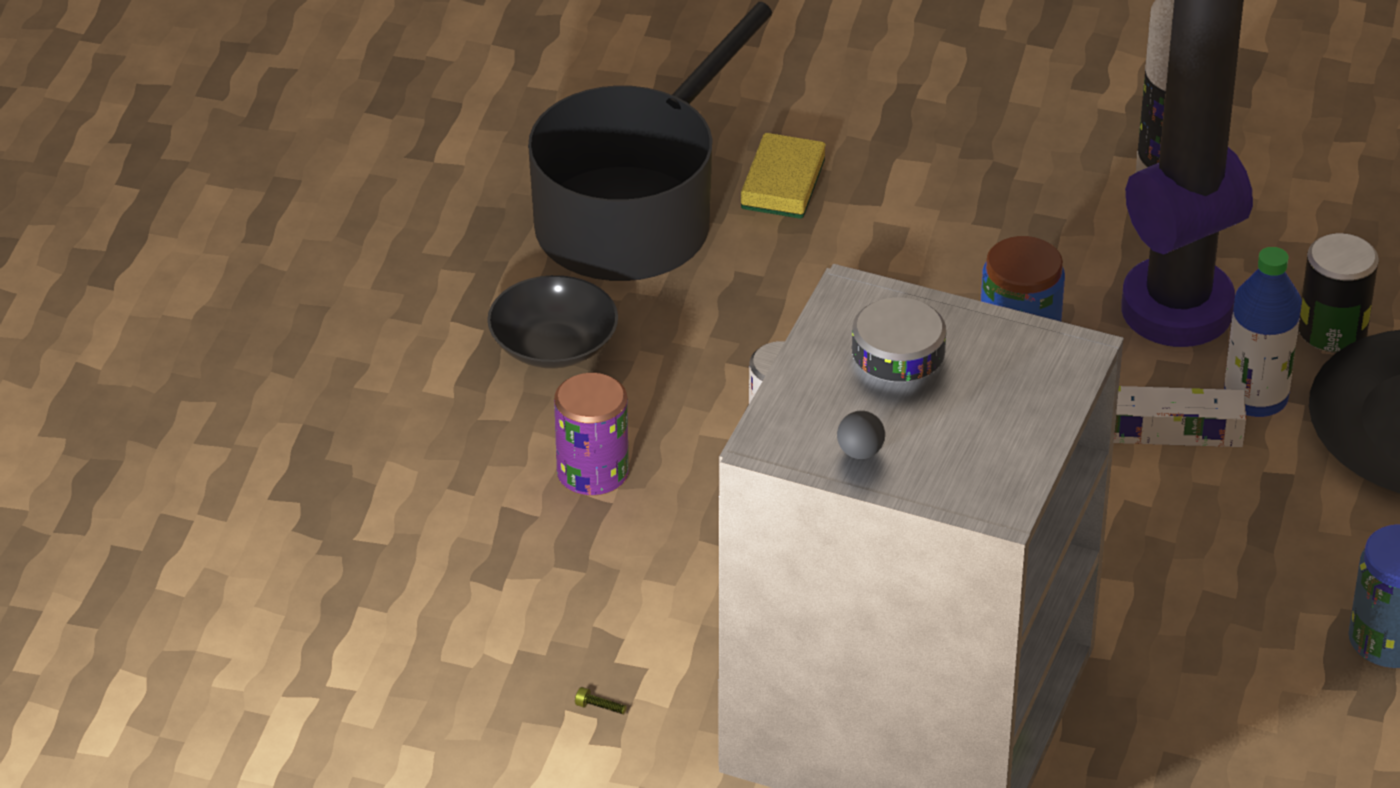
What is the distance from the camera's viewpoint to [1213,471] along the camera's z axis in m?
4.08

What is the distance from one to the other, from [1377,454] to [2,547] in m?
1.41

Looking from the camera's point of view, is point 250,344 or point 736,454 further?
point 250,344

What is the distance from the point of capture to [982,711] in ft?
11.76

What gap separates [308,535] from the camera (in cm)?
401.6

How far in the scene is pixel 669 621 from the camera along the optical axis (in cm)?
392.6

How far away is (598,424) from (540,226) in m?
0.41

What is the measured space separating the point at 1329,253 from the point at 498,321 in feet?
2.89

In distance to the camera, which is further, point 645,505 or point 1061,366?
point 645,505

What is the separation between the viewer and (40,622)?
12.881 ft

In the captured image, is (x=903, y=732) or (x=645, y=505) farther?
(x=645, y=505)

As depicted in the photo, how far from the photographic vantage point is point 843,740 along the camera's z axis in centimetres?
368.1

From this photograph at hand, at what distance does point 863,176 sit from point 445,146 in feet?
1.55

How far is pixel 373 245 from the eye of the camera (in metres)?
4.35

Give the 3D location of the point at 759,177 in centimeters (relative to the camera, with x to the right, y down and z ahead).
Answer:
(6.6, -24.0, 439.4)

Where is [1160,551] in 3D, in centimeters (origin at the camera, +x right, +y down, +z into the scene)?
(46.4, 15.9, 399.7)

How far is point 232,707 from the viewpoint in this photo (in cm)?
384.2
